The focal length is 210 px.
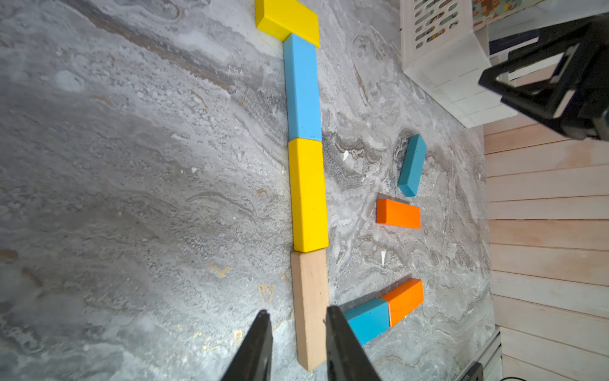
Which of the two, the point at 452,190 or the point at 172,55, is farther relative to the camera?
the point at 452,190

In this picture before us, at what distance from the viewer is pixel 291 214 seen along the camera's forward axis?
0.19 m

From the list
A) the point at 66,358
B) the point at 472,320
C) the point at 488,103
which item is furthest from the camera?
the point at 472,320

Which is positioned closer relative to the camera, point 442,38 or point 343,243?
point 343,243

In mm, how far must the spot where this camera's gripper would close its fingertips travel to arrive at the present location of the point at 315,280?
87

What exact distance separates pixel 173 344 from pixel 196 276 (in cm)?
3.7

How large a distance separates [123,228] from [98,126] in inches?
2.10

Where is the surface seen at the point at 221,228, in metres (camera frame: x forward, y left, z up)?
(0.150, 0.055, -0.022)

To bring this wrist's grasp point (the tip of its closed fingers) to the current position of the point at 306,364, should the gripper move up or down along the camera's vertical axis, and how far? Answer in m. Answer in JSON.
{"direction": "down", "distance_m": 0.077}

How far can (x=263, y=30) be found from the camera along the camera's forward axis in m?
0.18

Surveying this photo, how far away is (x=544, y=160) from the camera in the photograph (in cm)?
53.8

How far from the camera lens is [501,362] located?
21.93 inches

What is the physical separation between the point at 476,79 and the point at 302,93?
0.33 m

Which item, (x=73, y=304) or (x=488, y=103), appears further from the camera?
(x=488, y=103)

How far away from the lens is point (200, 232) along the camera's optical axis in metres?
0.14

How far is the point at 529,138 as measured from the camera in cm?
56.0

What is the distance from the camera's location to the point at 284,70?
19.3 cm

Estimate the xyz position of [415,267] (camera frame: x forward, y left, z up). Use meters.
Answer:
(0.315, -0.172, -0.101)

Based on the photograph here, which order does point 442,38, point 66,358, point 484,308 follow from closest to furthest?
1. point 66,358
2. point 442,38
3. point 484,308

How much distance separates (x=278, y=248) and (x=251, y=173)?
61 millimetres

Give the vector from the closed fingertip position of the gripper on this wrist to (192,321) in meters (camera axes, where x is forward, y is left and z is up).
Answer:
(0.040, 0.068, -0.024)

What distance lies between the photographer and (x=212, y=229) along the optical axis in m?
0.15

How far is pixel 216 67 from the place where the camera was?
0.16 meters

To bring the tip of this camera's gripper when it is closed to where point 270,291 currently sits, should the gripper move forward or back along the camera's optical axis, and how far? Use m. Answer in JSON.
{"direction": "forward", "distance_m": 0.074}

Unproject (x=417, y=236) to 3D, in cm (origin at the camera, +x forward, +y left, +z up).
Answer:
(32.6, -18.1, -6.0)

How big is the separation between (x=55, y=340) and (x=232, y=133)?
0.14 metres

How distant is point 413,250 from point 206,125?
1.019 feet
